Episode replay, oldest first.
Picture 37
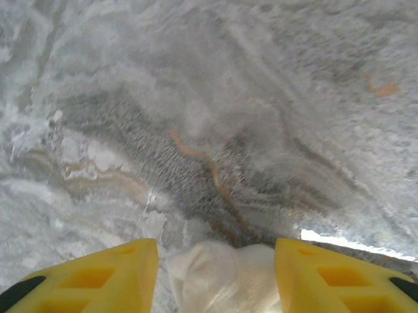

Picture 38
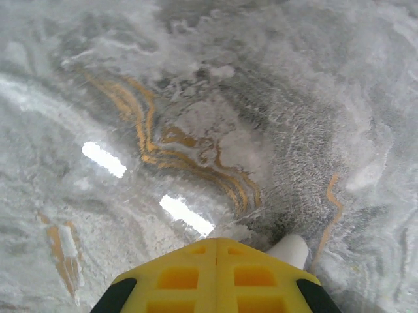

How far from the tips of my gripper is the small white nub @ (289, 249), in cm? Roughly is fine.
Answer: approx. 4 centimetres
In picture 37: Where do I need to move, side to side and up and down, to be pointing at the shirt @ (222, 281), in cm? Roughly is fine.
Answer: right by 0 centimetres, then down by 2 centimetres
